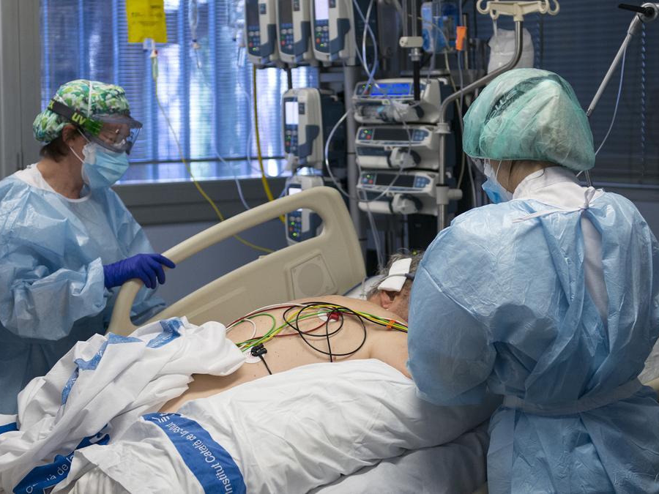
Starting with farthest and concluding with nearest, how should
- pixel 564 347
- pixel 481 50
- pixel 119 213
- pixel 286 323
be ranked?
1. pixel 481 50
2. pixel 119 213
3. pixel 286 323
4. pixel 564 347

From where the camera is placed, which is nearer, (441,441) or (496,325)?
(496,325)

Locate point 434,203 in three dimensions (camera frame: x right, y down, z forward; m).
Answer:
(0.38, -0.16, 3.24)

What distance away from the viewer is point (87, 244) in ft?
8.59

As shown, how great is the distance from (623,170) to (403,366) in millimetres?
1707

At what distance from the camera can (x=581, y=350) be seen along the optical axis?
5.23 feet

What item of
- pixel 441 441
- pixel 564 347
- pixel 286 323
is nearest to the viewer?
pixel 564 347

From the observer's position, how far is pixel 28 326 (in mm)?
2438

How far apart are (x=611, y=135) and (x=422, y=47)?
2.74ft

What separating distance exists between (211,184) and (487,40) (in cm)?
148

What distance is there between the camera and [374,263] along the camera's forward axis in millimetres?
3872

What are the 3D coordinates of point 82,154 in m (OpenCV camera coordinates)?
(-0.72, -0.27, 2.64)

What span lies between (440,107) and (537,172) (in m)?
1.44

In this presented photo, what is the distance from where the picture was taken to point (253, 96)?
431cm

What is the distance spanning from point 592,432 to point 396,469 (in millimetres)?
414

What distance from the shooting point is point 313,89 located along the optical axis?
360 cm

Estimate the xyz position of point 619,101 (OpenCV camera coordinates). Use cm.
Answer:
(110, -55, 334)

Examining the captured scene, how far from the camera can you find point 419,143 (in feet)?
10.4

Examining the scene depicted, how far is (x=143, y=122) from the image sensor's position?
416cm

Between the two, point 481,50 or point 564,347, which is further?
point 481,50

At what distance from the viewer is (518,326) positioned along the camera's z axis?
5.10 ft

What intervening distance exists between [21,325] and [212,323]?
0.55 meters

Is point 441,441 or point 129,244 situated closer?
point 441,441
